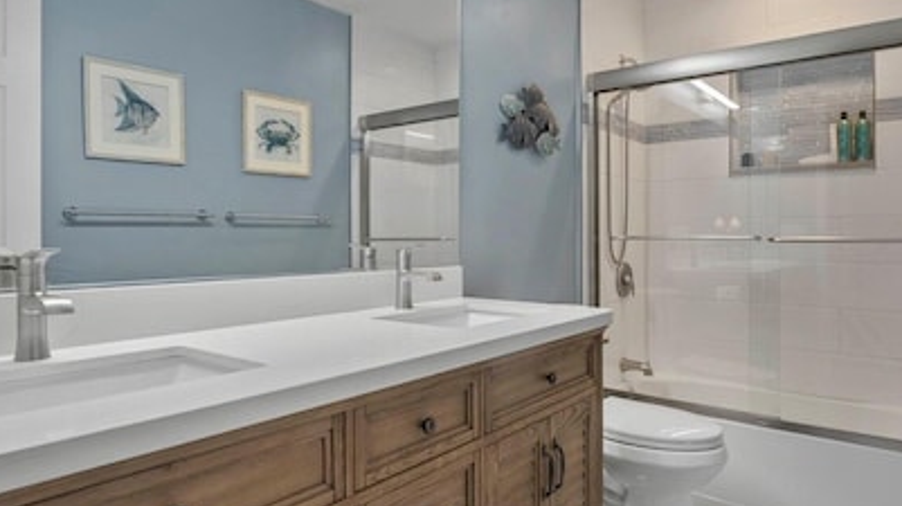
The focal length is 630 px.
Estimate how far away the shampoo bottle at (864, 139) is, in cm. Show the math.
Opposite edges: (862, 109), (863, 162)
Actual size ≈ 22.5 cm
Size in pixels = √((863 - 862)² + (162 - 109)²) = 53 px
Distance from the camera = focal length · actual size / size in pixels = 630 · 22.5 / 53 = 267.5 cm
